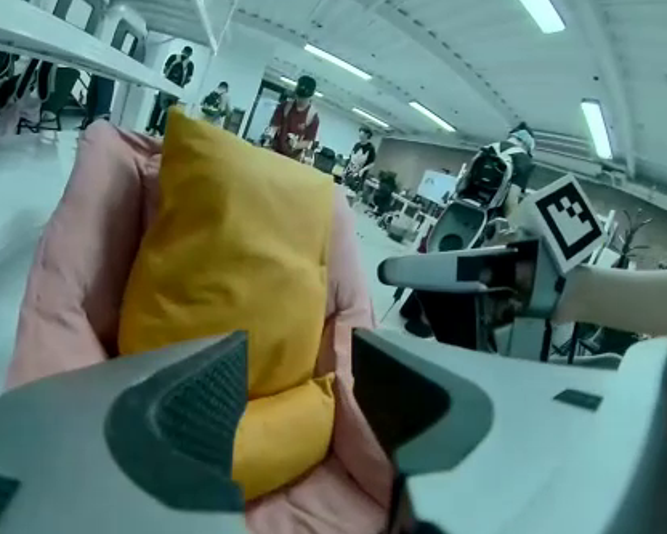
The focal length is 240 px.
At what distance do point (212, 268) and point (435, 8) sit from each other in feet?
10.209

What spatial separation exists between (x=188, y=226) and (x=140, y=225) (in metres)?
0.146

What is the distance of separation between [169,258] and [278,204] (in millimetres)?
190

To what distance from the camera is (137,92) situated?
1132 mm

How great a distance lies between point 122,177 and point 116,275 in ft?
0.558

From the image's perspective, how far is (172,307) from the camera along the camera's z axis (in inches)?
11.50

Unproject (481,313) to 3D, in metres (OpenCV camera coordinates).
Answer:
(0.134, 0.046, 0.212)

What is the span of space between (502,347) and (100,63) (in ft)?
2.774

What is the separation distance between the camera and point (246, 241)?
13.46 inches

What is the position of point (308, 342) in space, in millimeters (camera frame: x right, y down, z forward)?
(-44, 142, 455)

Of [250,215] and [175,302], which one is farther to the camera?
[250,215]

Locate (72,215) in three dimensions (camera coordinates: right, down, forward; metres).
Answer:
(-0.367, -0.052, 0.223)

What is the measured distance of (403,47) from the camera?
245.3 centimetres

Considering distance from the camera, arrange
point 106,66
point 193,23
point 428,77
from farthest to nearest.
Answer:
point 428,77
point 193,23
point 106,66

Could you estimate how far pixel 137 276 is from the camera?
28.1cm

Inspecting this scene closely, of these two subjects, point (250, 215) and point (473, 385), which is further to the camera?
point (250, 215)

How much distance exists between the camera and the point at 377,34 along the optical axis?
232.0cm

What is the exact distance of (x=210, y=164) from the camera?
11.65 inches

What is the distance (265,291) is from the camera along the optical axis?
1.226ft

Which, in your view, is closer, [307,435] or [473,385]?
[473,385]

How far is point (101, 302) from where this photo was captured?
27.2 cm

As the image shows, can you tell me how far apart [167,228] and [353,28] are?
3.797 metres

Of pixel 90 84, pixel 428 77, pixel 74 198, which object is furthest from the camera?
pixel 428 77
